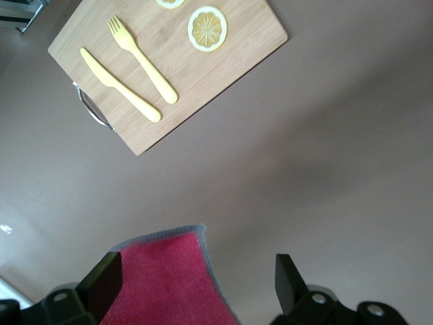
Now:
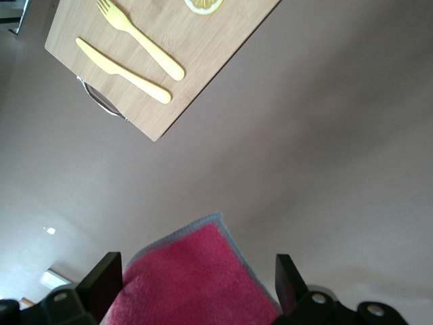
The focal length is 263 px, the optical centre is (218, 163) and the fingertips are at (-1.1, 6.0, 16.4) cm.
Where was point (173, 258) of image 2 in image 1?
[152, 257]
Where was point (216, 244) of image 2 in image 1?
[192, 253]
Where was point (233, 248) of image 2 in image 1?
[206, 260]
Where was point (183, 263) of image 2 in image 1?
[159, 263]
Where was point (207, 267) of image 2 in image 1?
[179, 272]
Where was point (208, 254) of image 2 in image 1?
[183, 259]
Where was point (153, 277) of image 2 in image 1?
[133, 272]
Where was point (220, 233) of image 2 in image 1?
[198, 244]
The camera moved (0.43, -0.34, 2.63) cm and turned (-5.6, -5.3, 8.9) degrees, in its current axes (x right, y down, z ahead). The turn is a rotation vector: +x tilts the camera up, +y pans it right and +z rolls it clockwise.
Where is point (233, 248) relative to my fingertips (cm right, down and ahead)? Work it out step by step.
Match in image 1: (206, 260)
Lens distortion: small, but there's too little parallax to triangulate reliably
Depth by eye: about 15.6 cm
Right of the camera = (x - centre x) * depth / focal length = (233 - 218) * 15.6 / 263 = 0.9 cm
Down from the camera = (y - centre y) * depth / focal length = (248 - 163) * 15.6 / 263 = 5.0 cm
Offset = (right, down, depth) - fingertips = (0.9, 5.0, 15.6) - (-1.1, 6.0, 16.4) = (2.0, -1.0, -0.8) cm
Between the fingers? maybe
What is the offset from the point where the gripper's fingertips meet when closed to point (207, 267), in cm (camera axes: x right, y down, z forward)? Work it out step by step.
Match in image 1: (179, 272)
Lens distortion: small
Without the rotation = (179, 272) rotated by (5.6, 5.3, -8.9) degrees = (219, 245)
Parallax in y = 245 - 267 = -22 px
Pixels from centre = 245 - 163 = 82 px
Depth = (focal length * move down - pixels from centre * move ahead) / parallax = (263 * (-0.34) - 82 * 2.63) / (-22) = (-89.42 - 215.66) / (-22) = -305.08 / (-22) = 13.9 cm
Right of the camera = (x - centre x) * depth / focal length = (207 - 218) * 13.9 / 263 = -0.6 cm
Down from the camera = (y - centre y) * depth / focal length = (267 - 163) * 13.9 / 263 = 5.5 cm
Offset = (right, down, depth) - fingertips = (-0.6, 5.5, 13.9) - (-1.1, 6.0, 16.4) = (0.5, -0.5, -2.5) cm
Between the fingers? yes
